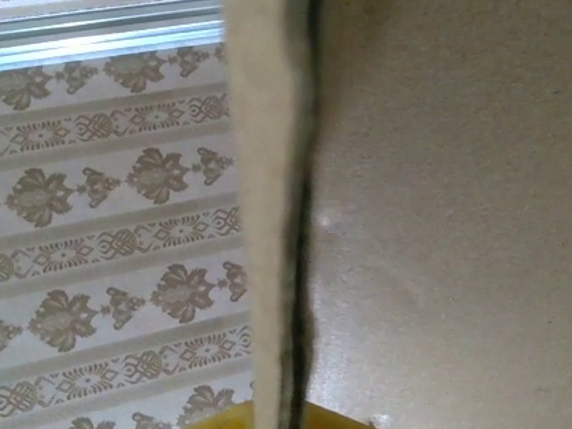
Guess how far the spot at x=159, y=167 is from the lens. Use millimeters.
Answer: approx. 632mm
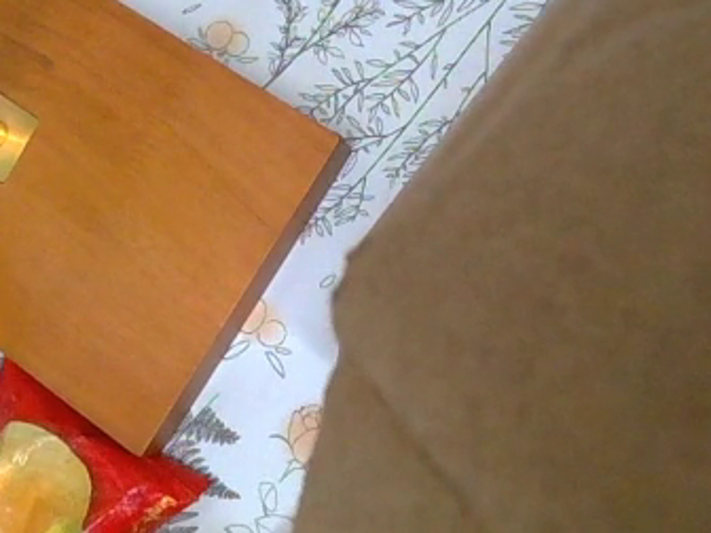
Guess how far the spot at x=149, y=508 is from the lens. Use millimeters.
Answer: approx. 258mm
